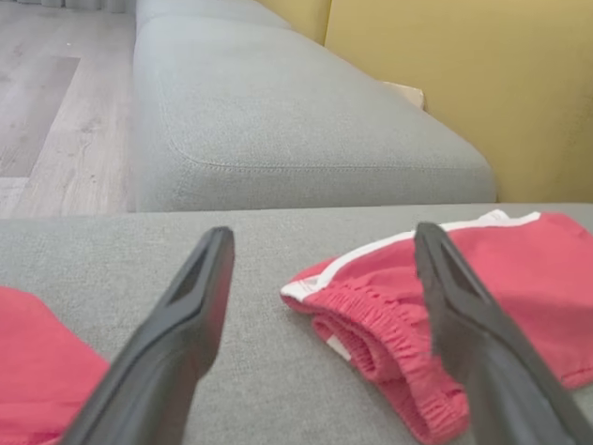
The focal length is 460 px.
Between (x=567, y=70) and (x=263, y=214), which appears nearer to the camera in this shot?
(x=263, y=214)

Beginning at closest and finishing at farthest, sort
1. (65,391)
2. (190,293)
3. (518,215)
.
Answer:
(190,293) → (65,391) → (518,215)

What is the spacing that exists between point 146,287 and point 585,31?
72.1cm

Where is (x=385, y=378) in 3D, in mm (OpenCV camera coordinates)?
(46, 81, 240)

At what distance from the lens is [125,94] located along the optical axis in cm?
177.2

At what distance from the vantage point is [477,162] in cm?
76.1

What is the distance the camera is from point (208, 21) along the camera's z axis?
4.380 ft

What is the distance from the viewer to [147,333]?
0.078m

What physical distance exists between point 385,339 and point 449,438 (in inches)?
2.21

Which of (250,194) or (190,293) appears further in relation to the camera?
(250,194)

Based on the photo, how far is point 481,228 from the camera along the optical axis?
384 millimetres

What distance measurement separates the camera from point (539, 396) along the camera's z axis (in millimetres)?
63

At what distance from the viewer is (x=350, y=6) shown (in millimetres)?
1423

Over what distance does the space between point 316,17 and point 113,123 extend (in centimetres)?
80.6

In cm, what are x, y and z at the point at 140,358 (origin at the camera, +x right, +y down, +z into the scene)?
(-2.4, 2.1, 7.3)

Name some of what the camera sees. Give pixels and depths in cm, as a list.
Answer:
- yellow backrest [527,56]: 74.9 cm

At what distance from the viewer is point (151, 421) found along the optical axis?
2.58 inches

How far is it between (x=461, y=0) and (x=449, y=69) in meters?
0.143
